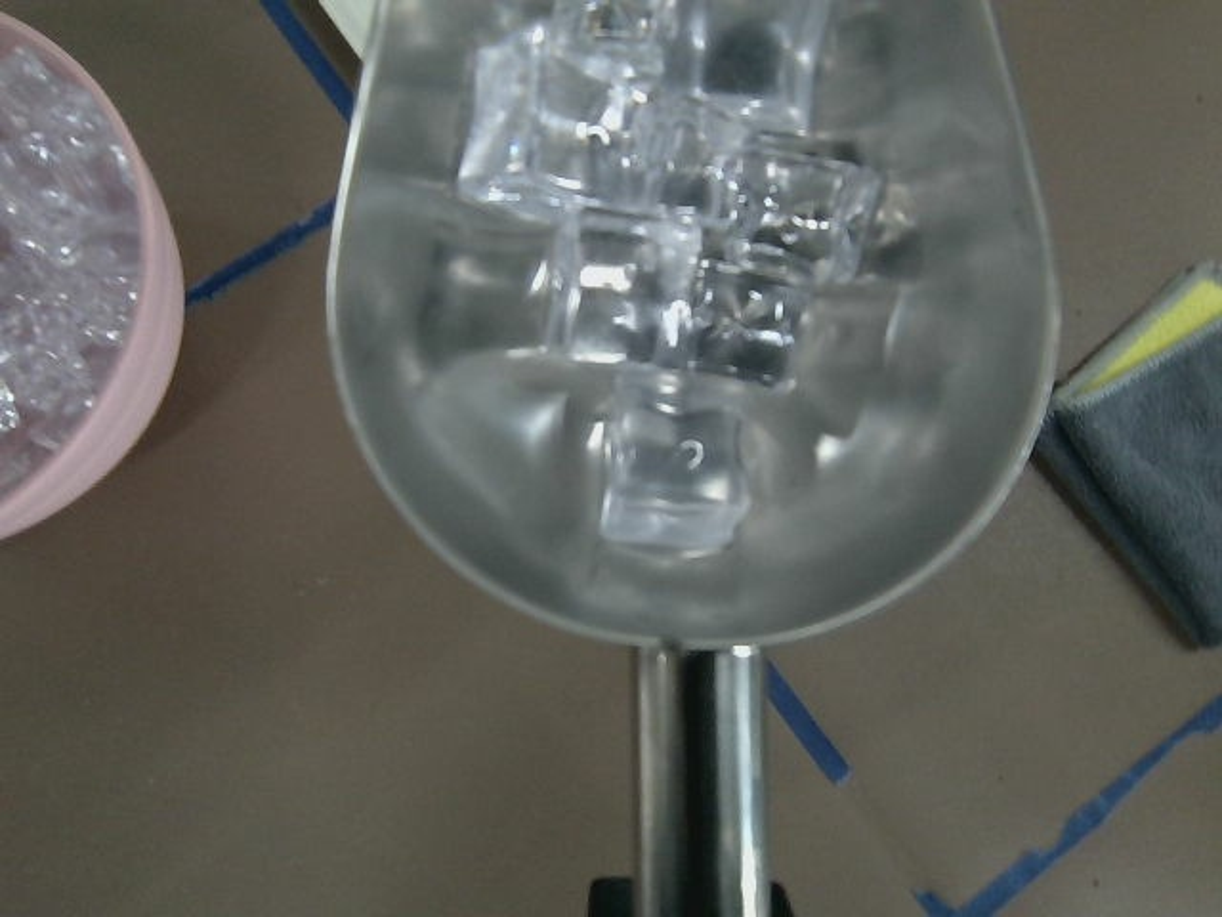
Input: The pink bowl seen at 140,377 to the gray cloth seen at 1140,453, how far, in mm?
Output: 383 mm
